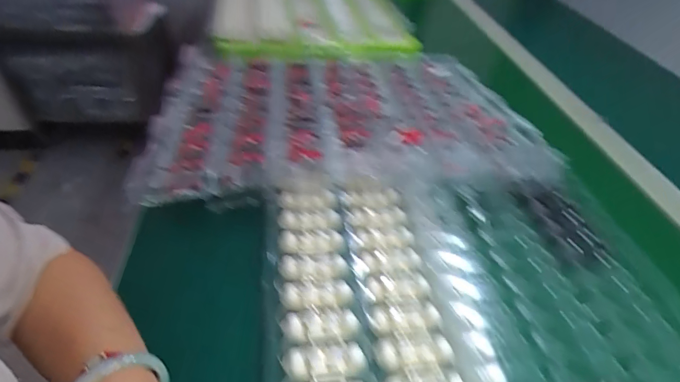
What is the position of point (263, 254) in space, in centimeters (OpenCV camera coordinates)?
(-7.5, 6.2, 38.0)

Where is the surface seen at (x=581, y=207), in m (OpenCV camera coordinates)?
(0.297, 0.021, 0.475)

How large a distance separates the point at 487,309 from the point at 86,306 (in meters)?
0.344

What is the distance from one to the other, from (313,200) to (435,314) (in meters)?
0.179

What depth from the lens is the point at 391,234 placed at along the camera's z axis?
41.7 cm

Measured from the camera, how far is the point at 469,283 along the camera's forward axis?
0.396 metres

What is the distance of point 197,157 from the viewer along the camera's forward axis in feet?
1.460

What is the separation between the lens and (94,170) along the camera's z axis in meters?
1.652

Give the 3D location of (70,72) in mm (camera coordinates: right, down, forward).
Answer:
(-786, -345, 1127)

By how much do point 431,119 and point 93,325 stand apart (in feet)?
1.485

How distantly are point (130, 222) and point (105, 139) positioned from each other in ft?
1.241

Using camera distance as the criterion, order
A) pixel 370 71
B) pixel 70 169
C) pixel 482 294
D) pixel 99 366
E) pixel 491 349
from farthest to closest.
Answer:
1. pixel 70 169
2. pixel 370 71
3. pixel 482 294
4. pixel 491 349
5. pixel 99 366

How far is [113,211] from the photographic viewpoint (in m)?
1.685

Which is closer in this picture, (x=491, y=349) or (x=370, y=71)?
(x=491, y=349)

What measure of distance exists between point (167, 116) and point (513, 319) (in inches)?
18.44

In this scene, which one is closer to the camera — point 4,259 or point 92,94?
point 4,259

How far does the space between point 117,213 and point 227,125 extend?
146.6 cm

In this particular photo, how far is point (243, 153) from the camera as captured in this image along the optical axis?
0.434 m

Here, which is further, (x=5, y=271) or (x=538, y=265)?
(x=538, y=265)

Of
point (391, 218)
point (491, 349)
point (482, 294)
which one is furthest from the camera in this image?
point (391, 218)

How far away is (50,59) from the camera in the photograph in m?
1.101

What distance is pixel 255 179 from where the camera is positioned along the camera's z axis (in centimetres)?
41.9

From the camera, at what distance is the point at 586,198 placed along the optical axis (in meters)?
0.478
